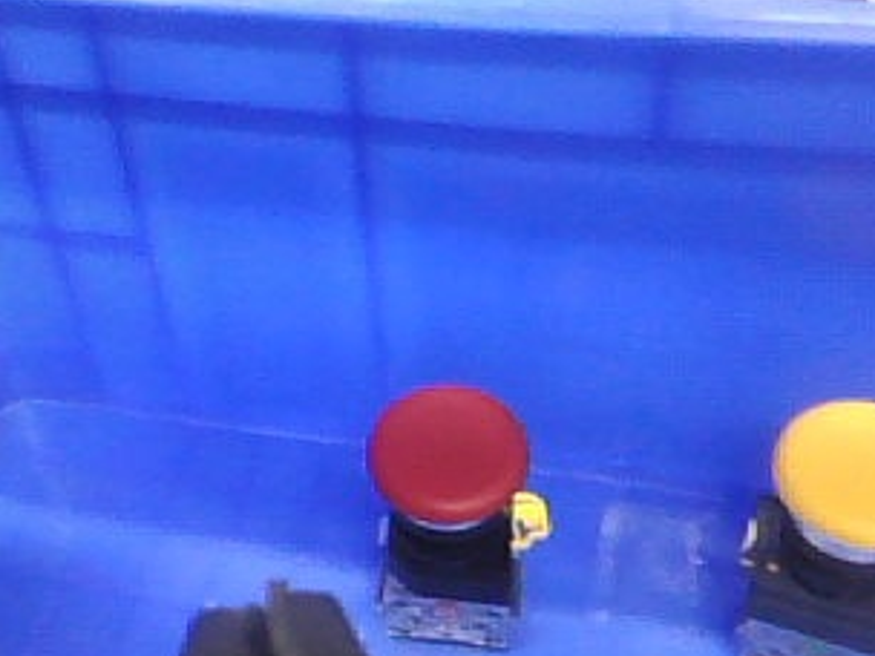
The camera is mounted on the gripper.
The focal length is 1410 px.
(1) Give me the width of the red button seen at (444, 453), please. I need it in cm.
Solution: about 3.6 cm
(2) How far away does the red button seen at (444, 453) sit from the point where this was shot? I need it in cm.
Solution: about 32.0 cm
